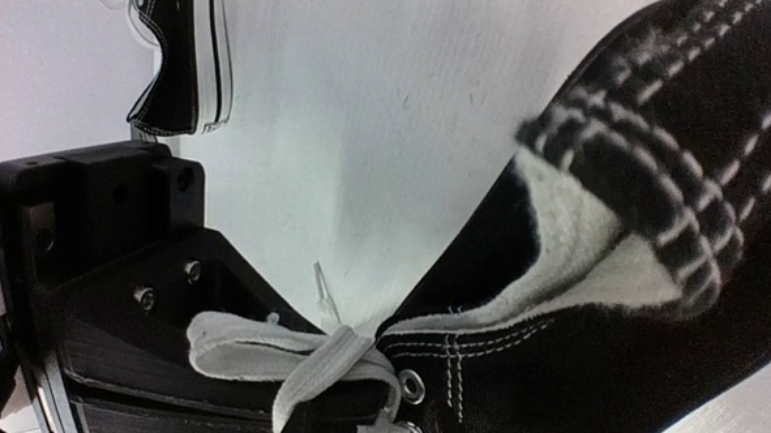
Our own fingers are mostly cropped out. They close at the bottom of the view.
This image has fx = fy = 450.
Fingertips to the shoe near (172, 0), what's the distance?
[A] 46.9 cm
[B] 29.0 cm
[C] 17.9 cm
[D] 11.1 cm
B

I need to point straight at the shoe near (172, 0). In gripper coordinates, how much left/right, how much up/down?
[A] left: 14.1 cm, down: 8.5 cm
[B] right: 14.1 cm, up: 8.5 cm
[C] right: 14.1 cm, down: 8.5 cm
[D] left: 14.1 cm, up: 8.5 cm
D

